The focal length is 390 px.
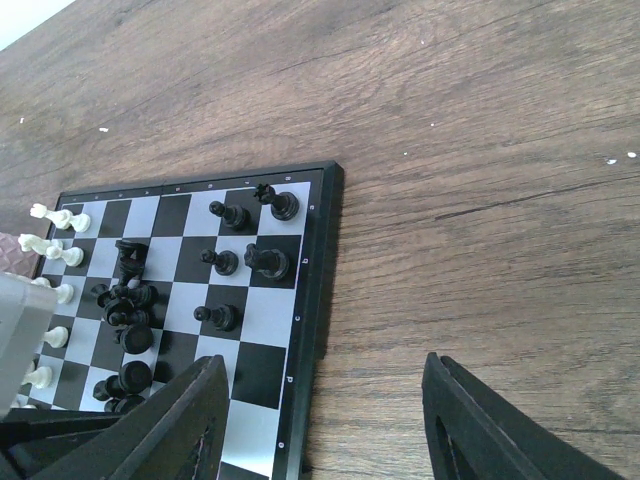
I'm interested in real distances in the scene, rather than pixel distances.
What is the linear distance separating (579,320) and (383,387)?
9.5cm

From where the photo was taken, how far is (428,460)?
0.179 meters

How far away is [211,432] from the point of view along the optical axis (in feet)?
0.285

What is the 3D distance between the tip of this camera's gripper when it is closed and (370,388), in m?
0.116

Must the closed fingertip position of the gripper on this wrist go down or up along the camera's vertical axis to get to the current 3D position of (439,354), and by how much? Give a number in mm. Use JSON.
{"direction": "down", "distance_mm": 22}

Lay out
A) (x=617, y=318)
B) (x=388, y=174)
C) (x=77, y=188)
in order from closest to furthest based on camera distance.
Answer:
(x=617, y=318) < (x=388, y=174) < (x=77, y=188)

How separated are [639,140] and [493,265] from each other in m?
0.085

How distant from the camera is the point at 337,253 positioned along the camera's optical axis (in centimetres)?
23.0

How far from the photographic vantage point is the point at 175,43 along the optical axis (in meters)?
0.371

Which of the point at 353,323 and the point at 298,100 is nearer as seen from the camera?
the point at 353,323

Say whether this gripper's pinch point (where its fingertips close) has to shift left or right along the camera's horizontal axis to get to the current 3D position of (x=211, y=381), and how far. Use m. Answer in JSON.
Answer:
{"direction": "left", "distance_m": 0.025}

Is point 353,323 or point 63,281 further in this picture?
point 63,281

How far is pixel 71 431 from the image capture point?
0.162 m

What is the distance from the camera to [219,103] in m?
0.317

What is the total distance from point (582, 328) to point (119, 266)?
0.274m

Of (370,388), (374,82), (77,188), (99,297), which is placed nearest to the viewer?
(370,388)

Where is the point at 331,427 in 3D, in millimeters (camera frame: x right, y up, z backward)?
(7, -99, -204)

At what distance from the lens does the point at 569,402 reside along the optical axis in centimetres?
16.1

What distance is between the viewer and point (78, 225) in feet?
1.050

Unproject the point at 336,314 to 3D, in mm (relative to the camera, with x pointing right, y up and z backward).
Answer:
(10, -42, -220)

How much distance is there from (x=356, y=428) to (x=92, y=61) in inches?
18.64

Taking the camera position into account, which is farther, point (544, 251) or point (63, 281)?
point (63, 281)

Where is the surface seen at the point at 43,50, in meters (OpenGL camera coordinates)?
(-0.363, 0.251, -0.511)

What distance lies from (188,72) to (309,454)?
321 millimetres

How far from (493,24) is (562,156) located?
94 millimetres

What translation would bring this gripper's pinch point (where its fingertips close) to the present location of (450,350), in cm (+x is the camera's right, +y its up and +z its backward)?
(6.3, -1.9, -9.3)

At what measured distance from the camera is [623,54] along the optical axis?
0.189 meters
